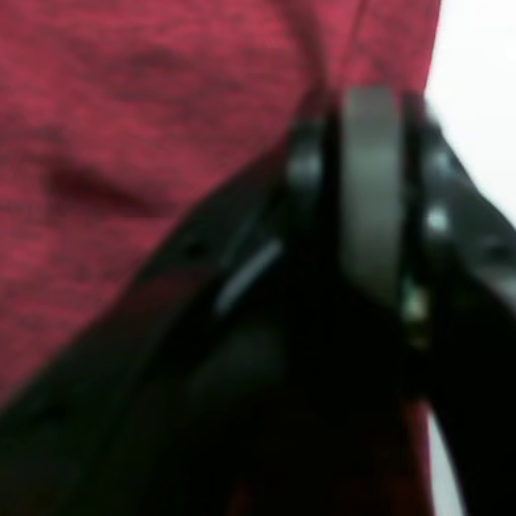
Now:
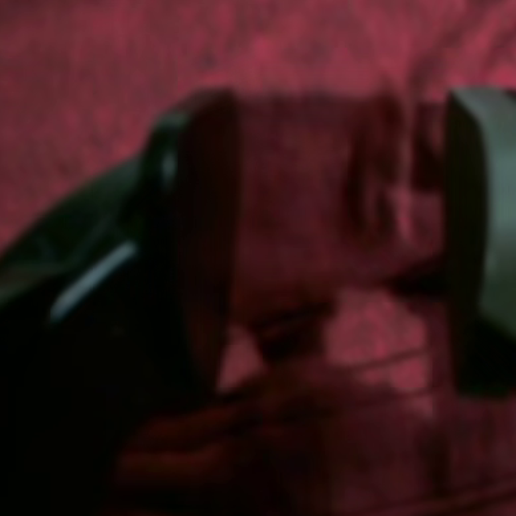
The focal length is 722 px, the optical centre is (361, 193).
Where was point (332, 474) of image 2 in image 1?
out of view
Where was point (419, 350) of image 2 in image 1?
out of view
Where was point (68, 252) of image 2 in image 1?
on the gripper
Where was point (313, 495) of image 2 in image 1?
out of view
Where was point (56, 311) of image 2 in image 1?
on the gripper
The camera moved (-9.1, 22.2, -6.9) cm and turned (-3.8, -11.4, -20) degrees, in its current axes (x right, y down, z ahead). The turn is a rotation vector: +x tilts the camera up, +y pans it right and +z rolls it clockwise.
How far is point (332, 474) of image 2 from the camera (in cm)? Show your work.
Match in image 1: out of view, so can't triangulate
Depth by eye: about 13.8 cm
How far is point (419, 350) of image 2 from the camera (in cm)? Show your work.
Match in image 1: out of view, so can't triangulate
Depth by eye: about 14.1 cm
